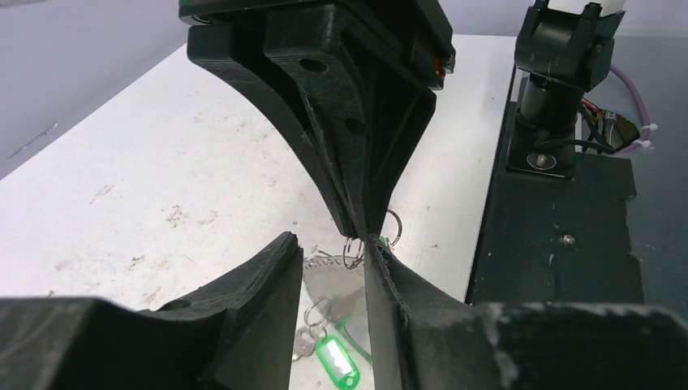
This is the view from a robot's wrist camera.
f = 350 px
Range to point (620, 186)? 36.8 centimetres
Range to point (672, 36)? 53.4 centimetres
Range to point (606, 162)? 39.3 centimetres
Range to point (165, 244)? 41.1 centimetres
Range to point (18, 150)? 59.1 centimetres
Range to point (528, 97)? 41.4 centimetres
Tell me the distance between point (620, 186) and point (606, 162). 3.8 centimetres
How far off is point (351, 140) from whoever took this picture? 13.1 centimetres
